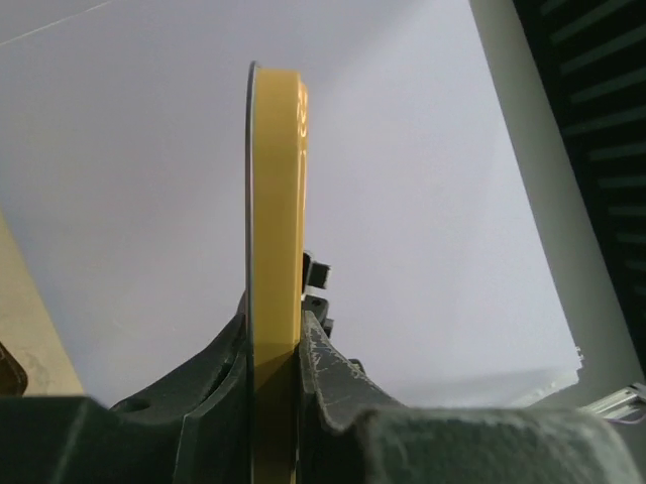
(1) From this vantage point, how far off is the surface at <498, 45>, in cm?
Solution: I'd say 211.8 centimetres.
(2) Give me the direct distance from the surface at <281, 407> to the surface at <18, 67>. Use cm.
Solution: roughly 87.5 centimetres
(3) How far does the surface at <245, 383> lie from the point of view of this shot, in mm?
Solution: Looks like 97 millimetres.
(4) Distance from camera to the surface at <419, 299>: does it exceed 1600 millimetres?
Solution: no
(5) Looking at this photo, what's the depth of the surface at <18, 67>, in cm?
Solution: The camera is 71.9 centimetres from the surface at <18, 67>.
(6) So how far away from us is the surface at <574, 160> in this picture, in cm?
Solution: I'd estimate 218.6 centimetres.
